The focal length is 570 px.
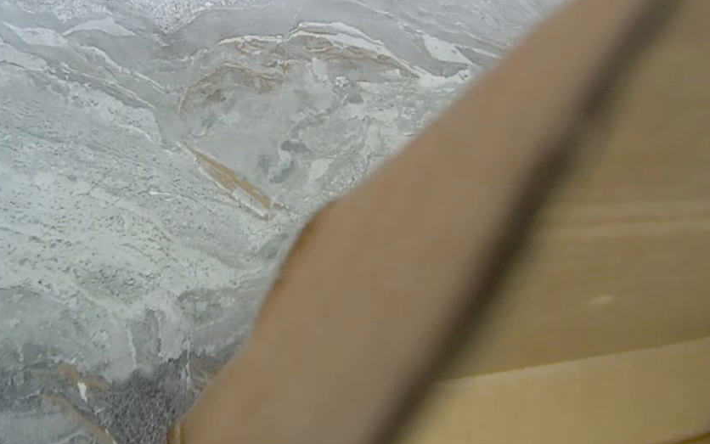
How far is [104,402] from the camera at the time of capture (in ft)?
0.715

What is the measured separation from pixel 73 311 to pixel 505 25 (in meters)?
0.347

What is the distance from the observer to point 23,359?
0.212 metres

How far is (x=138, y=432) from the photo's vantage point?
0.218 metres

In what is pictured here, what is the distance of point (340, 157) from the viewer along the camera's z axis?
0.317m

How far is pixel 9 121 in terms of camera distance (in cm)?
24.9

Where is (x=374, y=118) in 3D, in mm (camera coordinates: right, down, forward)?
(9, -58, 340)

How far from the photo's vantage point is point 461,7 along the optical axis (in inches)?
16.56

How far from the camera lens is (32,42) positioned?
27.2 cm

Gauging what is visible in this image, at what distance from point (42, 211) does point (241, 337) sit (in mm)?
103

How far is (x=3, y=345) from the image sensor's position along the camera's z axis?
0.211 meters

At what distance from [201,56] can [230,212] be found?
0.311 feet

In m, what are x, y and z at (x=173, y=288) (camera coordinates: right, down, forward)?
(-0.082, 0.027, 0.248)

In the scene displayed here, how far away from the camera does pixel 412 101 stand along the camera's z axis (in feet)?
1.173

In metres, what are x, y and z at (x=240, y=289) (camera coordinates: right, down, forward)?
(-0.054, 0.029, 0.260)
